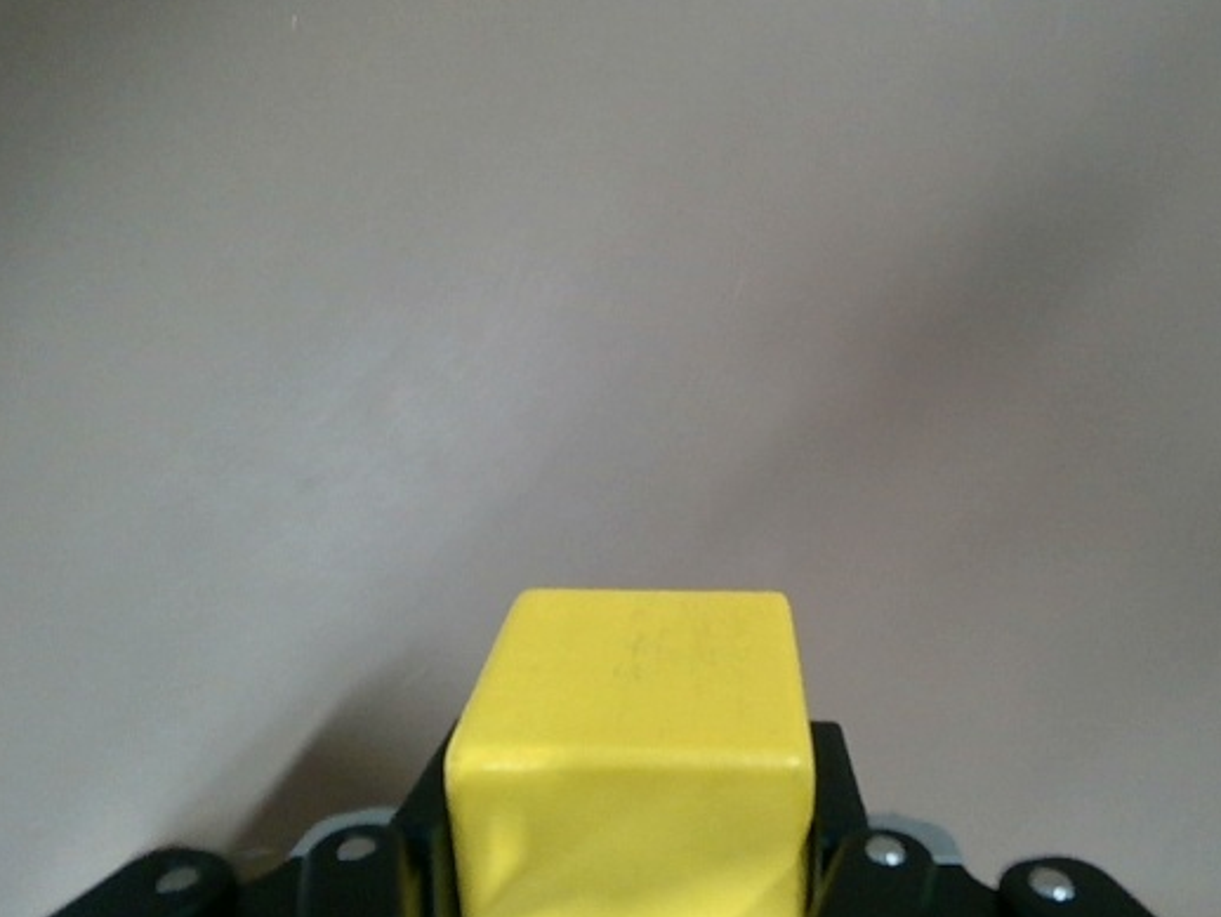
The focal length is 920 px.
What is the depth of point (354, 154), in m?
0.455
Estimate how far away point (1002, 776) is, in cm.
52.6
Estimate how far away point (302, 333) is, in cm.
46.7
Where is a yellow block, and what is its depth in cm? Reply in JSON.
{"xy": [630, 753], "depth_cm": 11.5}
